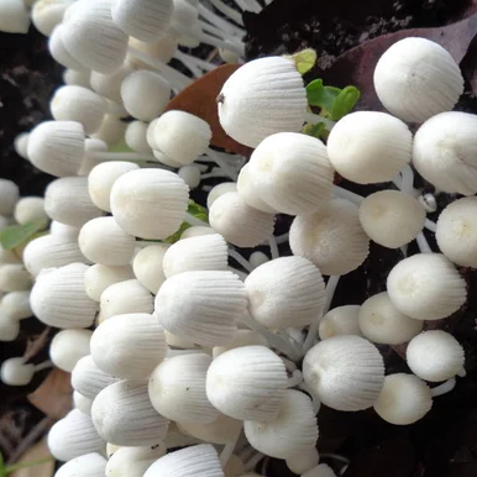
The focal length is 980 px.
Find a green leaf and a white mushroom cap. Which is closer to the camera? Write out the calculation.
Green leaf: at (19, 234), depth: about 16.2 cm
White mushroom cap: at (202, 305), depth: about 10.9 cm
Compare the depths: 10.9 < 16.2
Answer: white mushroom cap
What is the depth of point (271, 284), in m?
0.11
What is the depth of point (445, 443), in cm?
12.9
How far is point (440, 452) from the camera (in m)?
0.13
